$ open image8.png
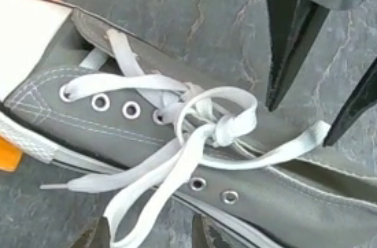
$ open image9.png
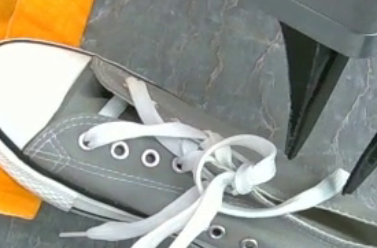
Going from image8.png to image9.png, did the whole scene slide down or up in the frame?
Down.
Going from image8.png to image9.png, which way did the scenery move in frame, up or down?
Down.
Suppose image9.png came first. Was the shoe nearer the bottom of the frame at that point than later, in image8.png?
Yes.
